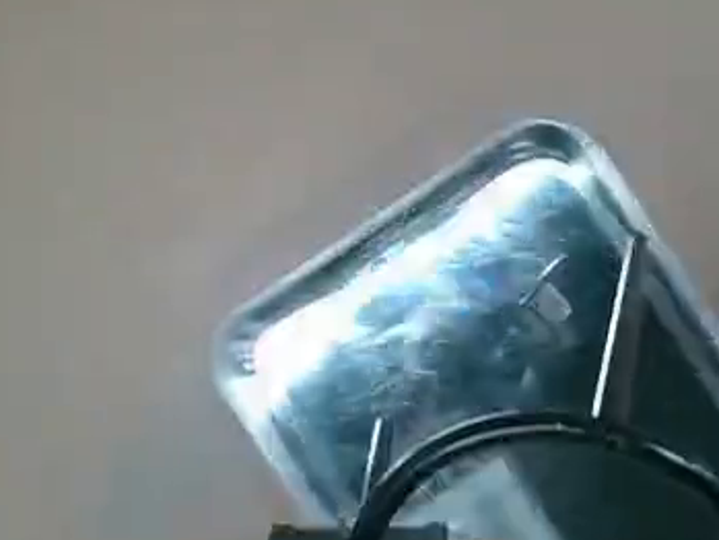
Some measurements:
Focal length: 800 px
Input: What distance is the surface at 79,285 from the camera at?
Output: 41.6 cm
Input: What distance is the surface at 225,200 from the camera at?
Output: 40.3 cm
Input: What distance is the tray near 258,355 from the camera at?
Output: 39.7 cm
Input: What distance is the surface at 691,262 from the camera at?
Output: 36.4 cm
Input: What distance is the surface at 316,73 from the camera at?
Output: 39.6 cm
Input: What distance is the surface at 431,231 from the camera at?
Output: 38.3 cm
